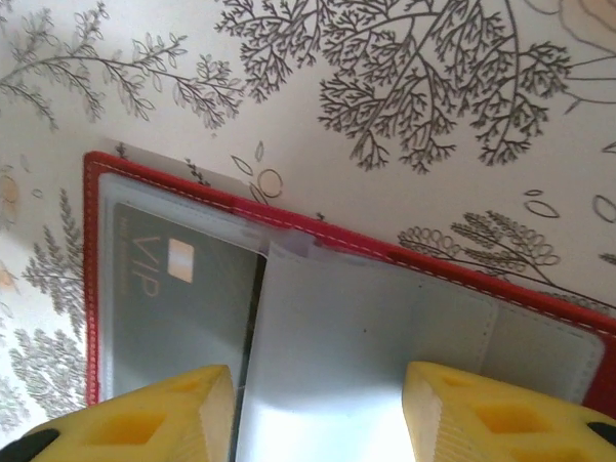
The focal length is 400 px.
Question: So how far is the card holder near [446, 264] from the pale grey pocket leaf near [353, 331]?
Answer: 26 millimetres.

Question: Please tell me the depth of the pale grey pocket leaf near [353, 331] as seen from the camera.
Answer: 93 millimetres.

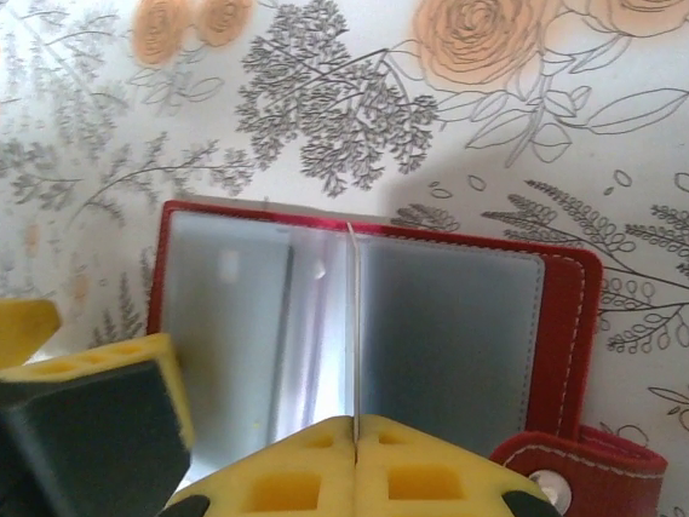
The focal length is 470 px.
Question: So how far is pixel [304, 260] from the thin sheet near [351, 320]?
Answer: 25 millimetres.

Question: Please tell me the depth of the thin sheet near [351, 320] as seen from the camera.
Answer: 135 millimetres.

